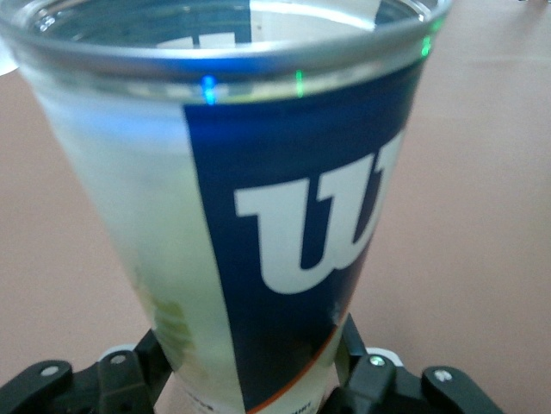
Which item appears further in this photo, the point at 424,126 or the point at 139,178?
the point at 424,126

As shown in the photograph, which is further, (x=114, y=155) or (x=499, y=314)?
(x=499, y=314)

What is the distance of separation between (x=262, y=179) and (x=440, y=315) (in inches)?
9.46

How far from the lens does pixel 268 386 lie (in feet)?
0.343

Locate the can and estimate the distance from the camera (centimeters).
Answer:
[284, 216], 5.5 centimeters

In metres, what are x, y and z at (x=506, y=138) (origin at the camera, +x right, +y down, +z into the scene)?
(0.287, -0.091, 0.415)

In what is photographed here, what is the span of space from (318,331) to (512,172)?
376 millimetres

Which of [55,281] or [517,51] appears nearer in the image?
[55,281]

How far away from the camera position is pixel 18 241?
290mm

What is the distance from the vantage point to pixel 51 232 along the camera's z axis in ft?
0.979

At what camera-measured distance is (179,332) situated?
0.084 meters

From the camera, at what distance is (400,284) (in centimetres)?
26.1

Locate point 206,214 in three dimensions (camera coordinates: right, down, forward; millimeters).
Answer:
(-11, 1, 52)

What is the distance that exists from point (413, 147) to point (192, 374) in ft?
1.219

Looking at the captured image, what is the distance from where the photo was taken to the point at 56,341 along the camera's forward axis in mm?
226

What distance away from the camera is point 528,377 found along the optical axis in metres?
0.211

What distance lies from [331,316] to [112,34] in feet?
0.341

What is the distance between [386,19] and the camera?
12.3cm
